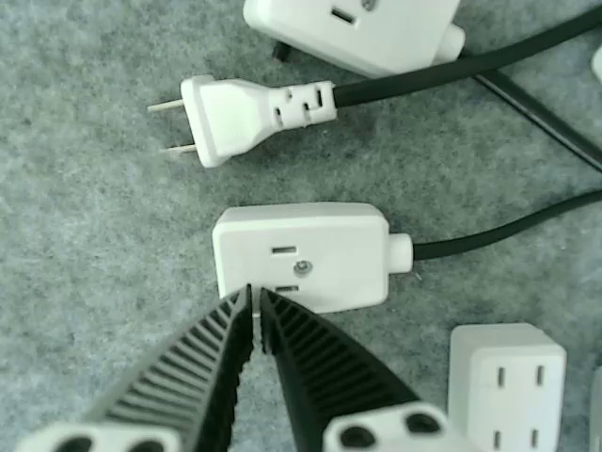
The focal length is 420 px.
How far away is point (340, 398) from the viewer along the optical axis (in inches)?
3.19

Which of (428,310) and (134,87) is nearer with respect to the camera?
(134,87)

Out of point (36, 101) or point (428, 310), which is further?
point (428, 310)

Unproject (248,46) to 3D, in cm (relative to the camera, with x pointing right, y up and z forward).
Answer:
(-1.5, 5.2, 12.4)

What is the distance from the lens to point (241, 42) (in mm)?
123

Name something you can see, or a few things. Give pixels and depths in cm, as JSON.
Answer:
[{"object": "socket block", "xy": [302, 250], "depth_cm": 11.9}, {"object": "loose plug", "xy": [241, 115], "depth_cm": 11.0}]

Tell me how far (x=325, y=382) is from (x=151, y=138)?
8.8cm

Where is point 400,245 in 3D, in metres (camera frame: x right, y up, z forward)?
(0.029, -0.005, 0.123)

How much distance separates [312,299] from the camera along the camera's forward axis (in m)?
0.122

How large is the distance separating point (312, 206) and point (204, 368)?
58mm

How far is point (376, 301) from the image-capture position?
0.407 ft

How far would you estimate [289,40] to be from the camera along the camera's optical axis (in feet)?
0.339

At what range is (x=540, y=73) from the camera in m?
0.128

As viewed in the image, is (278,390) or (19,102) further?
(278,390)

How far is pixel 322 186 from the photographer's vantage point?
0.134 metres

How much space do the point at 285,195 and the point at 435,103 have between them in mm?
53

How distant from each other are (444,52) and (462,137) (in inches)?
1.14

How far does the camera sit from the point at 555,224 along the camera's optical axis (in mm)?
140
